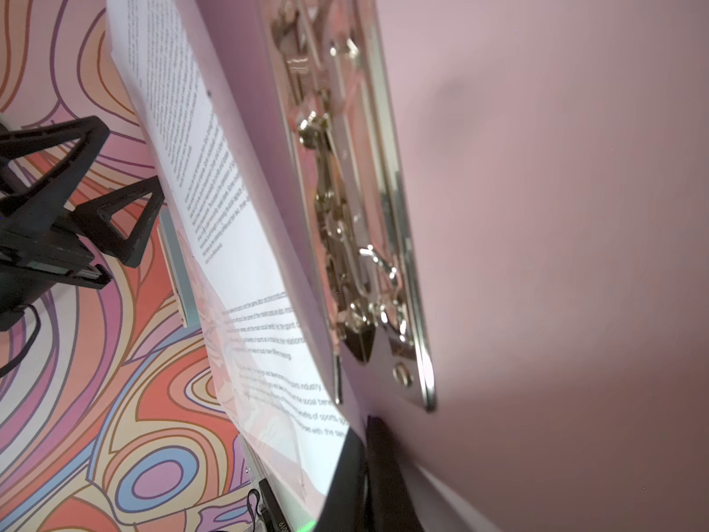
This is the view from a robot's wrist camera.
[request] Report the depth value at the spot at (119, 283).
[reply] 48.8 cm.
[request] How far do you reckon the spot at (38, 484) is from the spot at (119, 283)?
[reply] 29.8 cm.
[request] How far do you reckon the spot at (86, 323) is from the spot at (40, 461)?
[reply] 19.7 cm.
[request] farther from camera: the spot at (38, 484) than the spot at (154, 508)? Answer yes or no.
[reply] No.
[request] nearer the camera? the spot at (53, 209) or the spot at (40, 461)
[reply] The spot at (53, 209).
